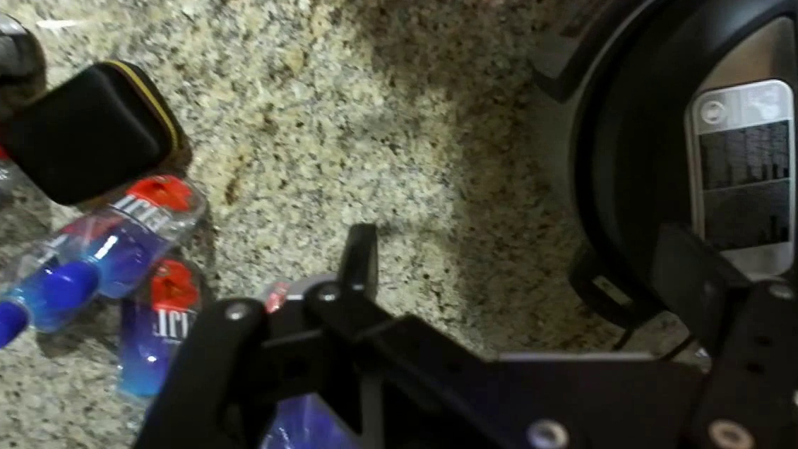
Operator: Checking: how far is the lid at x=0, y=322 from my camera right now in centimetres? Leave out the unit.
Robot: 38.1
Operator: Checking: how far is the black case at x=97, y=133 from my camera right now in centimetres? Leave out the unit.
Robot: 45.6
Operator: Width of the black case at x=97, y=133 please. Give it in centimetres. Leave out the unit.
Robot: 9.7
